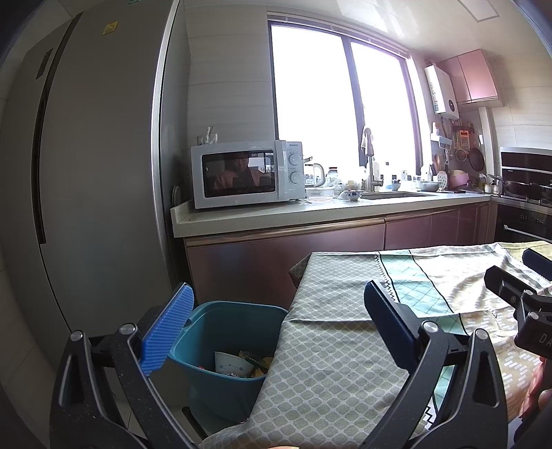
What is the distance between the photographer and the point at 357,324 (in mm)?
250

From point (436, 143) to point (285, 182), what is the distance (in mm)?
1718

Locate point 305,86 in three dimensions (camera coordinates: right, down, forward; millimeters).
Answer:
(194, -973, 1289)

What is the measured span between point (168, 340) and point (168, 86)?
789mm

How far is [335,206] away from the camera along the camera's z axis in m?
0.733

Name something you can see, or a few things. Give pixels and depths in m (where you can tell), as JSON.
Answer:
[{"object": "oven", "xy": [524, 197]}, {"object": "tall grey fridge", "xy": [86, 173]}, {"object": "microwave", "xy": [247, 174], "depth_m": 0.808}, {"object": "counter", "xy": [311, 211], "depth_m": 0.679}, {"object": "teal trash bin", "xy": [224, 349], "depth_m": 0.416}]

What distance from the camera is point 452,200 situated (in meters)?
0.906

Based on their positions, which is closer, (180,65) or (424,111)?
(180,65)

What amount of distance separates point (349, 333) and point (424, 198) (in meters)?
0.943

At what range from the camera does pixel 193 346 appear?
1.093ft

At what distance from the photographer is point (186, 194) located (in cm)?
86.1

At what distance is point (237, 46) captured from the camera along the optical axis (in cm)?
99.8

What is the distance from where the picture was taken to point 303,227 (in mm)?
685

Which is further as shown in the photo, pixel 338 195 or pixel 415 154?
pixel 415 154

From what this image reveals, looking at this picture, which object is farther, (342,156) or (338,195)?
(342,156)

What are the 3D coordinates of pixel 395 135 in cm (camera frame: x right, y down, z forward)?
(102.9, -77.2, 156.6)

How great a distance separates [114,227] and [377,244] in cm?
90.2

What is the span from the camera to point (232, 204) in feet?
2.658
